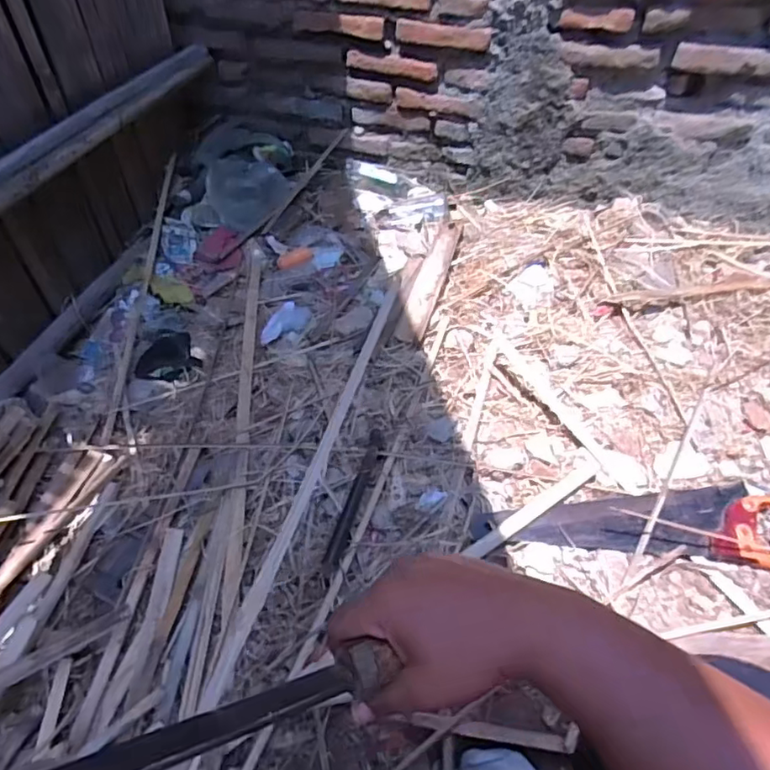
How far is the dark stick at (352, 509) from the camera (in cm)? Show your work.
Edges: (380, 430), (327, 572)
Real span ≈ 23.2 cm
Span in pixels = √((380 − 327)² + (572 − 430)²) = 152 px
Focal length ≈ 570 px
Depth = focal length × real span ÷ span in pixels = 570 × 23.2 ÷ 152 = 87.0 cm
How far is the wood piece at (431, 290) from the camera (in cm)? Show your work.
Edges: (452, 223), (403, 341)
Real span ≈ 27.2 cm
Span in pixels = √((452 − 403)² + (341 − 223)²) = 128 px
Depth = focal length × real span ÷ span in pixels = 570 × 27.2 ÷ 128 = 121.1 cm
